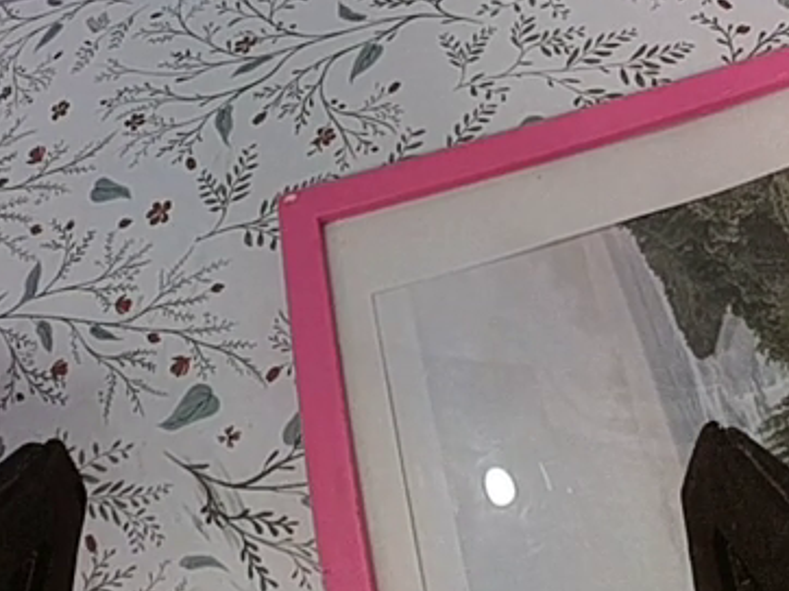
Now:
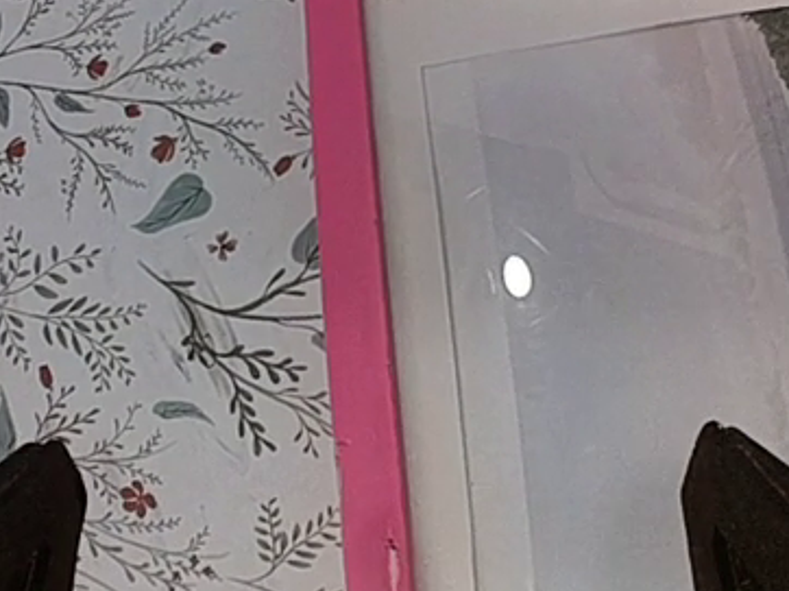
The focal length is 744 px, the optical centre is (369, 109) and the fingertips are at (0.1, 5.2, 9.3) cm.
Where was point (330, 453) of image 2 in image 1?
[319, 585]
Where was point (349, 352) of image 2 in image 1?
[329, 507]
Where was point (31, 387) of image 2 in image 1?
[79, 552]
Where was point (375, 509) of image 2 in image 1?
out of view
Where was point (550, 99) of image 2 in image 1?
[470, 310]
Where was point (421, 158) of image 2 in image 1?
[375, 362]
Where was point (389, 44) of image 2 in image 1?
[347, 278]
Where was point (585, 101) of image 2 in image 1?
[497, 308]
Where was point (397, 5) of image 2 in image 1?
[352, 247]
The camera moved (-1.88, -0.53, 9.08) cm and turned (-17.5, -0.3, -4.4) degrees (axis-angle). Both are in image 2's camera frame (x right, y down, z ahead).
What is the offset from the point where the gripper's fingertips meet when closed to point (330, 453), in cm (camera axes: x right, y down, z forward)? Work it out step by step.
Match in image 1: (319, 585)
Lens distortion: too large to triangulate
Estimated depth ≈ 23.4 cm
Right of the camera ≈ -1.3 cm
Down from the camera ≈ 11.7 cm
Offset = (right, down, depth) - fingertips = (-1.3, 11.7, 23.4) - (0.1, 5.2, 9.3) = (-1.4, 6.5, 14.1) cm
If I closed now, would that point be between the fingertips? no
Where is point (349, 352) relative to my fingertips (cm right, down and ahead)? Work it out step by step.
Match in image 1: (329, 507)
Lens distortion: too large to triangulate
Estimated depth ≈ 23.0 cm
Right of the camera ≈ -0.6 cm
Down from the camera ≈ 7.8 cm
Offset = (right, down, depth) - fingertips = (-0.6, 7.8, 23.0) - (0.1, 5.2, 9.3) = (-0.7, 2.6, 13.7) cm
If I closed now, would that point be between the fingertips? no
